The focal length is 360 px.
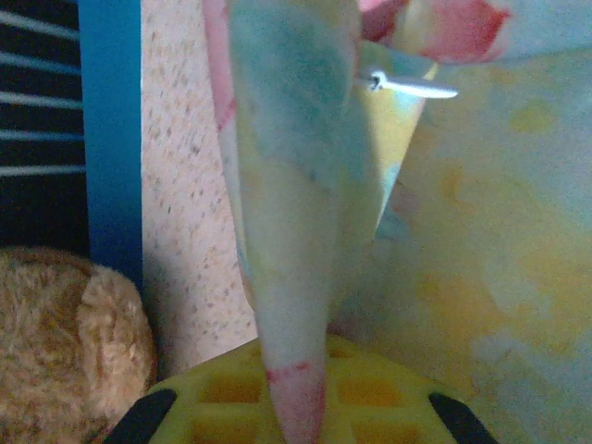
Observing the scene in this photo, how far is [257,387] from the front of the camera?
0.070 metres

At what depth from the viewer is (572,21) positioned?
0.075 metres

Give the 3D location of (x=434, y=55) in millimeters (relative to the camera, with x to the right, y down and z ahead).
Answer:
(34, -41, 88)

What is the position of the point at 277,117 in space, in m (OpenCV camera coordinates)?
(-0.003, -0.018, 0.064)

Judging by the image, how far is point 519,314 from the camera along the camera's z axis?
90 mm

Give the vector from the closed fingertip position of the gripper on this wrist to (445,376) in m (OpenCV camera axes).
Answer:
(0.041, 0.010, 0.008)

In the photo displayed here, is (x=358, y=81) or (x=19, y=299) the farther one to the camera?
(x=19, y=299)

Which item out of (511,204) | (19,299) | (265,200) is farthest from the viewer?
(19,299)

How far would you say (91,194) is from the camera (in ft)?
0.706

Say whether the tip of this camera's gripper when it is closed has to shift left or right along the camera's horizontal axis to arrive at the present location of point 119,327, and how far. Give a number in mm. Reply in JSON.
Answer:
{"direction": "left", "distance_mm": 67}

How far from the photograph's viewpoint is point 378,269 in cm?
10.6

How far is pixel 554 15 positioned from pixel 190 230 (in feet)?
0.455

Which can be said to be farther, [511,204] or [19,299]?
[19,299]

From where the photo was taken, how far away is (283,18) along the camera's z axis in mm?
64

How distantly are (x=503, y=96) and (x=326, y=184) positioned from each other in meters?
0.052

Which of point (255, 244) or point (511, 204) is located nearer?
point (255, 244)

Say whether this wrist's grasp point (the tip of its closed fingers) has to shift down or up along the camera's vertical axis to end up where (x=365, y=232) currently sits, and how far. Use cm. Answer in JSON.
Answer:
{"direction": "up", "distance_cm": 3.1}

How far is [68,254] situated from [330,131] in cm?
14.6

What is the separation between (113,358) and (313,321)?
0.104 metres

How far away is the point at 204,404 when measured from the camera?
0.060 metres

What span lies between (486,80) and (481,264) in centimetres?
4.6

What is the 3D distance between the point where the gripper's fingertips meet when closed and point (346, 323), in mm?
24

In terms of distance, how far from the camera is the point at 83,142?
0.690ft

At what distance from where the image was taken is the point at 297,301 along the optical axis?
0.206 ft

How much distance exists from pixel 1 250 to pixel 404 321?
16.3cm

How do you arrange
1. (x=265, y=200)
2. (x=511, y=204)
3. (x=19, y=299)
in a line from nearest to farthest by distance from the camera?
(x=265, y=200) → (x=511, y=204) → (x=19, y=299)

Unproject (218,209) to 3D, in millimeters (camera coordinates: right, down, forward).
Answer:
(-31, -5, 146)
